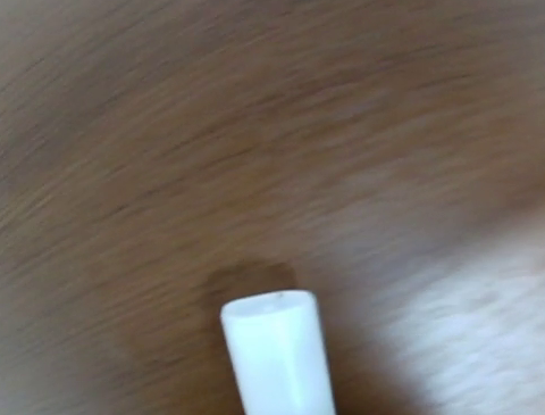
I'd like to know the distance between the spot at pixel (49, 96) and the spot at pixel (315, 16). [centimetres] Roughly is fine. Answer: About 5 cm
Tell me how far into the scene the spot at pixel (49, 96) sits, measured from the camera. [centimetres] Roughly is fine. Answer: About 8 cm
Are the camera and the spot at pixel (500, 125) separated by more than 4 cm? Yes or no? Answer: Yes
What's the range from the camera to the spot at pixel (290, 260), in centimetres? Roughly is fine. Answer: About 8 cm
